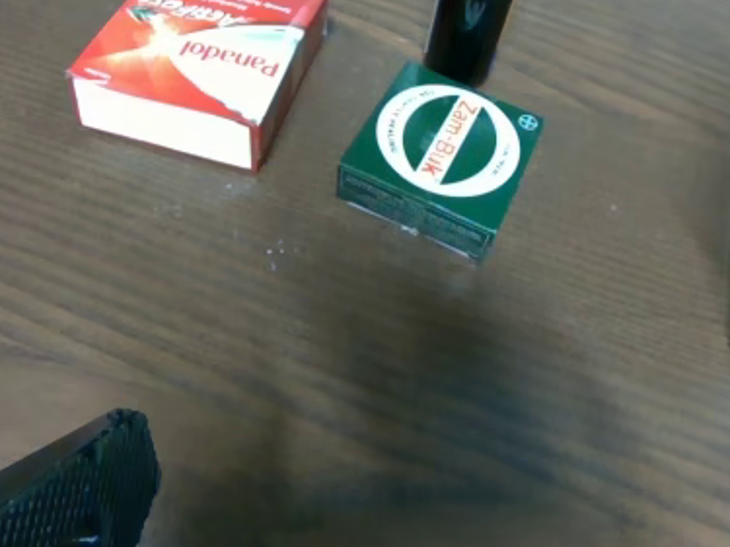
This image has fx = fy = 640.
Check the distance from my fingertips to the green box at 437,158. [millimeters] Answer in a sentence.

The separation between the fingertips and the green box at 437,158 measures 152 mm.

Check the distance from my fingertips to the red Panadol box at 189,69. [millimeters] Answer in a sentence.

The separation between the fingertips and the red Panadol box at 189,69 measures 188 mm.

